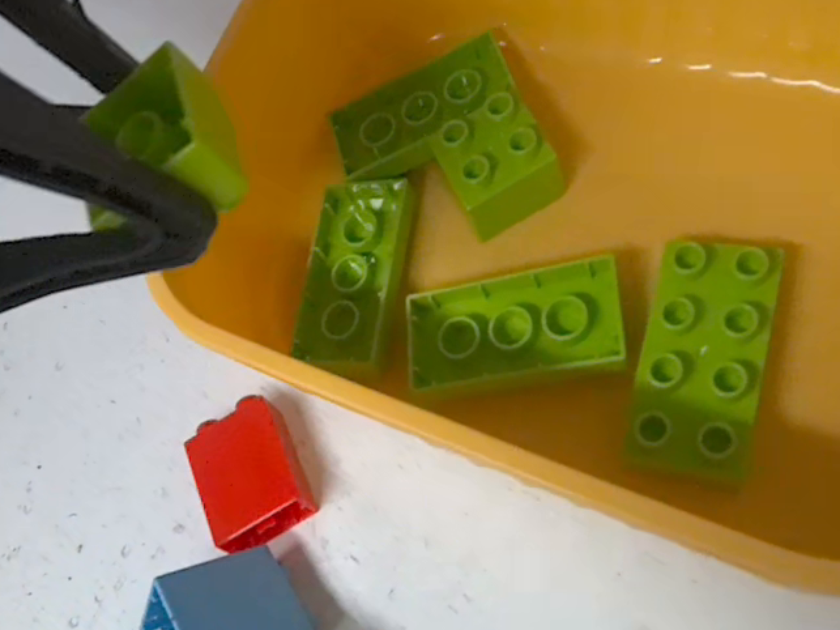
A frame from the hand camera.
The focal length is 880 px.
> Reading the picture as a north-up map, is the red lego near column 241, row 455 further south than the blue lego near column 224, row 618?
No.
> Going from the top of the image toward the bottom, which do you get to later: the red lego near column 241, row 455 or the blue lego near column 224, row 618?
The blue lego.
